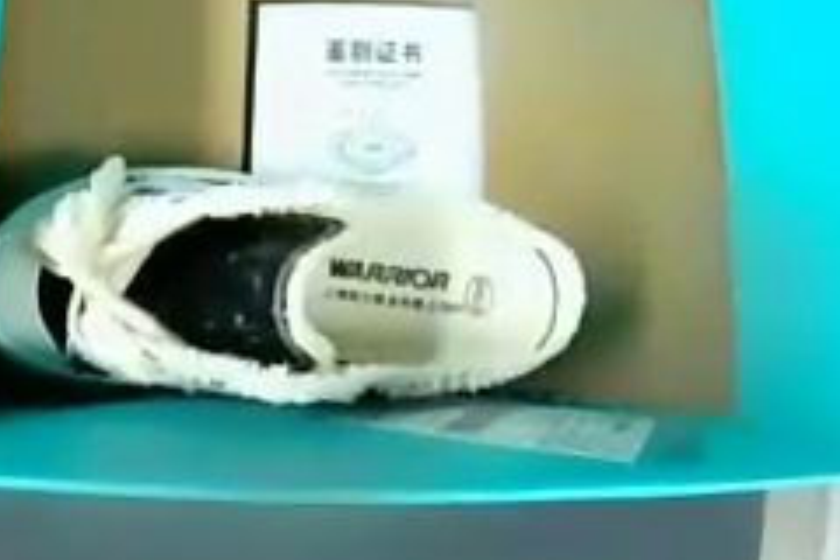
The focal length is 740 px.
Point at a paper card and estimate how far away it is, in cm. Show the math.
Location: (369, 89)
Edges: (252, 90), (479, 102)
Size in pixels = √((479 - 252)² + (102 - 90)²) = 227 px
Real size ≈ 11.1 cm
Distance from the camera = focal length · real size / size in pixels = 740 · 11.1 / 227 = 36.2 cm
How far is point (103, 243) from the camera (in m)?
0.262
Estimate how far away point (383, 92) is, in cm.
34.4
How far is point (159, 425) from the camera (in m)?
0.272
